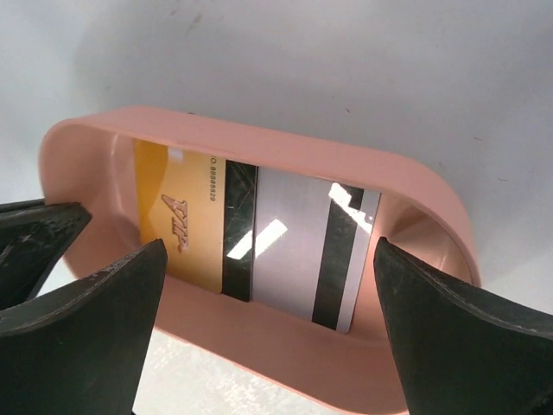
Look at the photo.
**Question:** How far am I from the gold VIP card at (181, 225), measured at the fingertips? Round it.
**Answer:** 6 cm

**Question:** Current distance from fingertips to the pink oval tray at (275, 346)? Round it.
**Answer:** 6 cm

